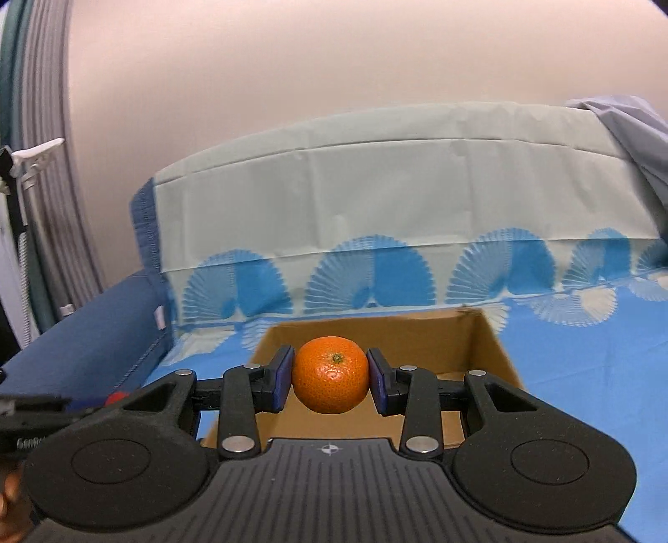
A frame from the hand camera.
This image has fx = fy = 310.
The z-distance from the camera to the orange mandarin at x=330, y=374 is 119 mm.
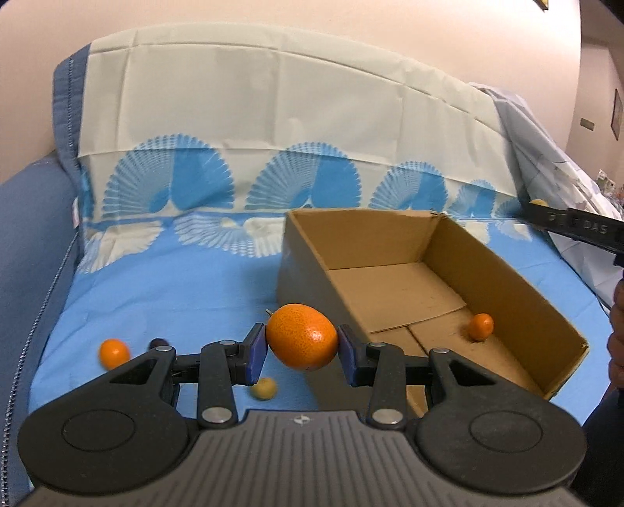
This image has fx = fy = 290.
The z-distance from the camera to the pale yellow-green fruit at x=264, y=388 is 279 mm.
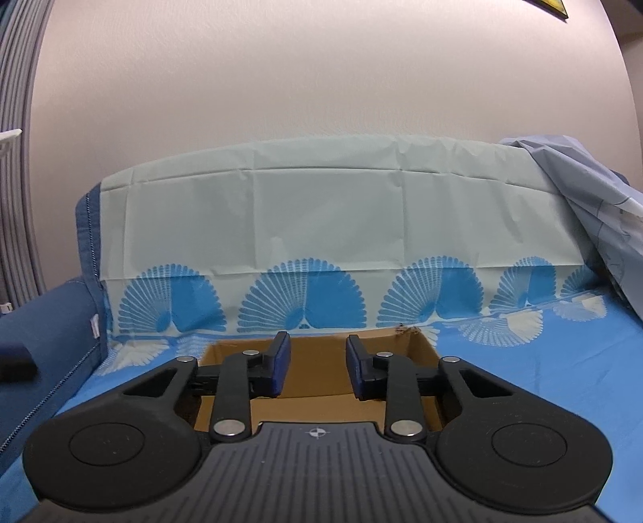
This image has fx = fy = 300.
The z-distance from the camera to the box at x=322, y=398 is 412 mm.
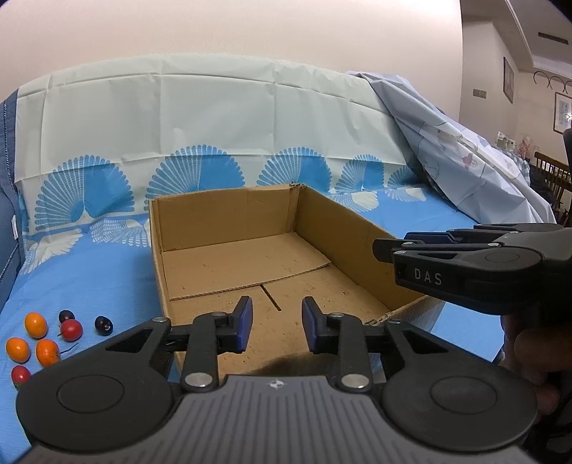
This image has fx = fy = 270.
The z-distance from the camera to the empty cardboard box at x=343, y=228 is 421 mm.
